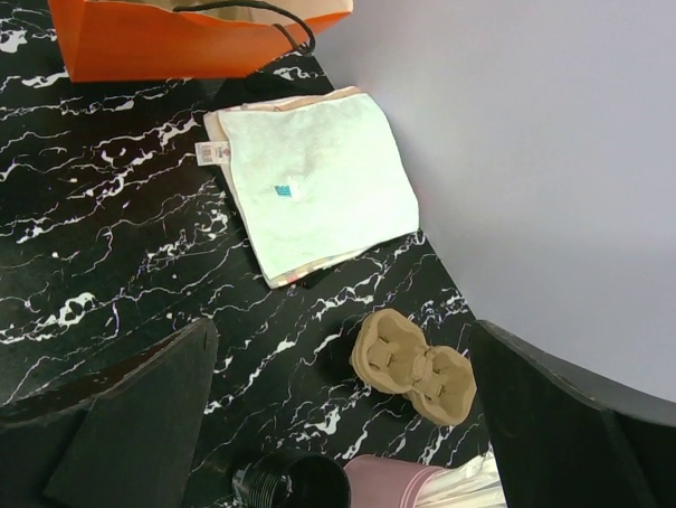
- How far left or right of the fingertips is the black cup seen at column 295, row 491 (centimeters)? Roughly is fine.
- Left by 6cm
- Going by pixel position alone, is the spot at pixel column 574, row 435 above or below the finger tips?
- Below
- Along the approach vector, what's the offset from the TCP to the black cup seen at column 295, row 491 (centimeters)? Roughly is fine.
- Approx. 4cm
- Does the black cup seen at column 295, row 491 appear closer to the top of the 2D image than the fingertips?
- No
